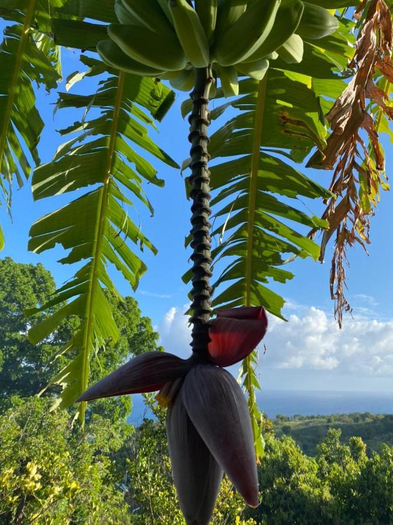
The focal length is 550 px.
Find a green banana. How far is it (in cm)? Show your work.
Pixel: (148, 46)
Endpoints: (108, 29), (186, 63)
Apparent size = sqrt((186 - 108)^2 + (63 - 29)^2) = 85 px
Actual size: about 13.1 cm
Distance from the camera = focal length * actual size / apparent size = 550 * 13.1 / 85 = 84.8 cm
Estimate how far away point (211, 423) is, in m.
0.65
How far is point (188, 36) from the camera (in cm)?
80.7
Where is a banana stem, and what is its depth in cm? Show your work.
Pixel: (200, 211)
Endpoints: (200, 69), (200, 358)
Apparent size = 358 - 69 = 289 px
Actual size: about 39.1 cm
Distance from the camera = focal length * actual size / apparent size = 550 * 39.1 / 289 = 74.4 cm
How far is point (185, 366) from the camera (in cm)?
73.4
